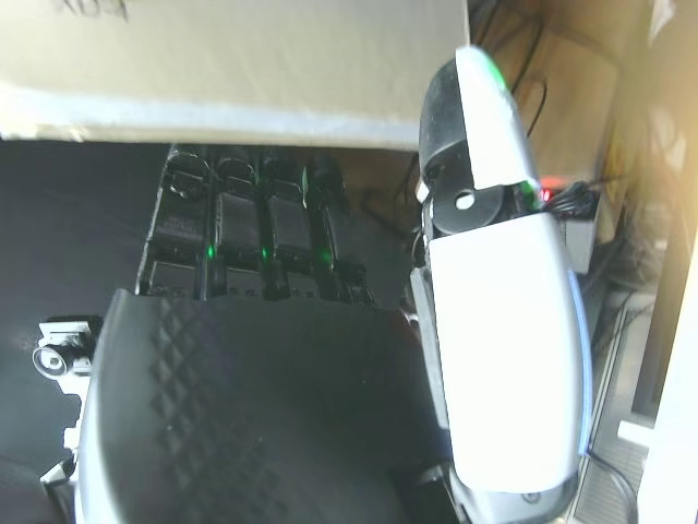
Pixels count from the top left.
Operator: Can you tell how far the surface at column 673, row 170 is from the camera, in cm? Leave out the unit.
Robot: 90
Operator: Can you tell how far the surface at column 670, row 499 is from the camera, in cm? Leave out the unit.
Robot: 51
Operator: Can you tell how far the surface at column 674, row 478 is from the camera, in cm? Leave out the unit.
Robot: 51
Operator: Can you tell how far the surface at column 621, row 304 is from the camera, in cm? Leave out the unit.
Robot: 202
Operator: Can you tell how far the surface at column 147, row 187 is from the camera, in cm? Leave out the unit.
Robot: 57
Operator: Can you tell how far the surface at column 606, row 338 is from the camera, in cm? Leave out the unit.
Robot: 204
